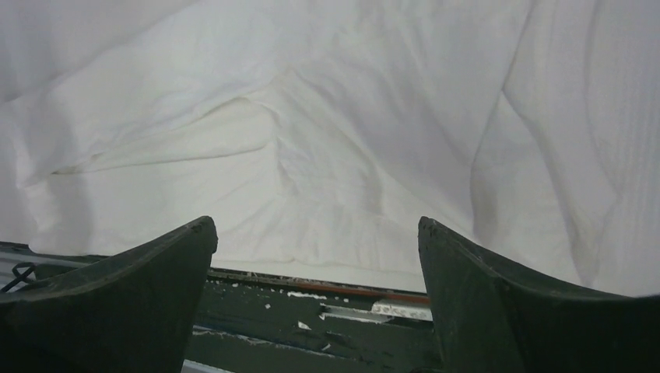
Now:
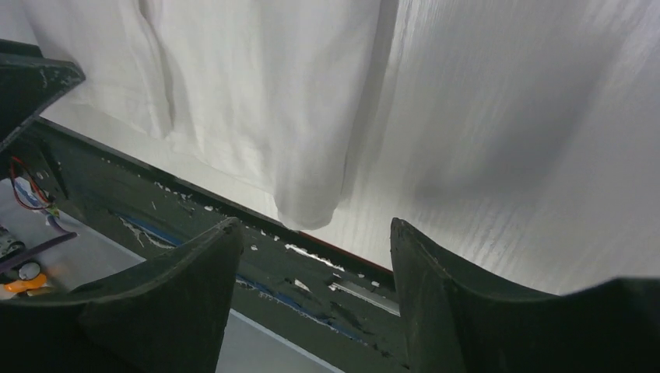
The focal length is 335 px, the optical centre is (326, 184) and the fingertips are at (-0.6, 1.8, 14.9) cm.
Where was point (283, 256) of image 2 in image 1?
[288, 305]
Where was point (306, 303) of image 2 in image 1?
[309, 342]
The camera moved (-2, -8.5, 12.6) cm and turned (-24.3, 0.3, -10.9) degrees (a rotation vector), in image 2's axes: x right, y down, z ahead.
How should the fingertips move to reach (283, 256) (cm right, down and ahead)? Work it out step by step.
Same point in image 1: (288, 305)
Lens distortion: small
With the camera's turn undone = (288, 305) rotated by (24.3, -0.3, 10.9) degrees = (280, 150)
Shift in y = 150 - 256 = -106 px
Pixels from centre = 150 - 184 = -34 px
Depth = (focal length × move down - pixels from centre × move ahead) / shift = (335 × (-8.5) - (-34) × 12.6) / (-106) = (-2847.5 - (-428.4)) / (-106) = -2419.1 / (-106) = 22.8 cm
Right of the camera = (x - centre x) × depth / focal length = (283 - 326) × 22.8 / 335 = -2.9 cm
Down from the camera = (y - centre y) × depth / focal length = (256 - 184) × 22.8 / 335 = 4.9 cm
From the fingertips = (right, down, depth) - fingertips = (-2.9, 4.9, 22.8) - (-0.6, 1.8, 14.9) = (-2.3, 3.1, 7.9) cm
If I closed now, would that point be between the fingertips? no
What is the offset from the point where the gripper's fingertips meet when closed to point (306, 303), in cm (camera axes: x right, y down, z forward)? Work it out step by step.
Same point in image 1: (309, 342)
Lens distortion: small
With the camera's turn undone = (309, 342) rotated by (24.3, -0.3, 10.9) degrees = (295, 185)
Shift in y = 185 - 303 = -118 px
Pixels from centre = 185 - 184 = 1 px
Depth = (focal length × move down - pixels from centre × move ahead) / shift = (335 × (-8.5) - 1 × 12.6) / (-118) = (-2847.5 - 12.6) / (-118) = -2860.1 / (-118) = 24.2 cm
Right of the camera = (x - centre x) × depth / focal length = (306 - 326) × 24.2 / 335 = -1.4 cm
Down from the camera = (y - centre y) × depth / focal length = (303 - 184) × 24.2 / 335 = 8.6 cm
From the fingertips = (right, down, depth) - fingertips = (-1.4, 8.6, 24.2) - (-0.6, 1.8, 14.9) = (-0.8, 6.8, 9.3) cm
If I closed now, would that point be between the fingertips? no
